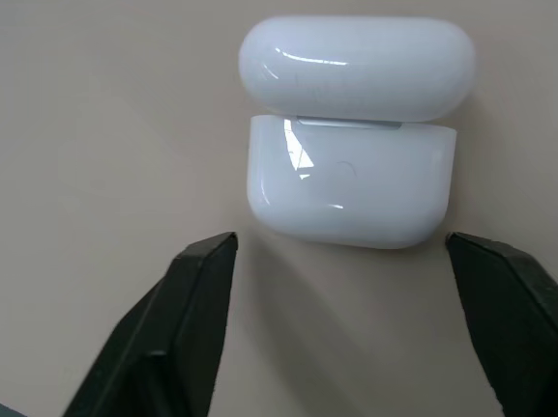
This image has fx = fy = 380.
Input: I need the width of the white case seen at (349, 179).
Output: 5 cm.
